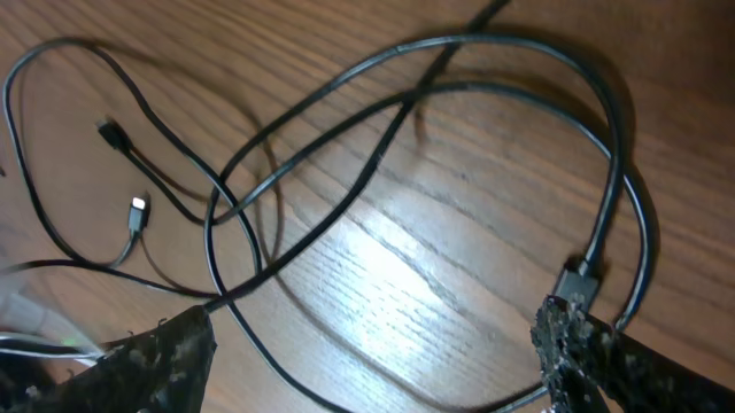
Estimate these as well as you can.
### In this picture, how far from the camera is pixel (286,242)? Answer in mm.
225 mm.

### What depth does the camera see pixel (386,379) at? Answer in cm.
21.9 cm.

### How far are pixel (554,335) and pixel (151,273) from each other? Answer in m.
0.300 m.

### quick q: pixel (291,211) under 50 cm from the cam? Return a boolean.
True

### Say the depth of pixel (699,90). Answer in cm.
12.7 cm.

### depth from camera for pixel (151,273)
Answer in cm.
29.5 cm.

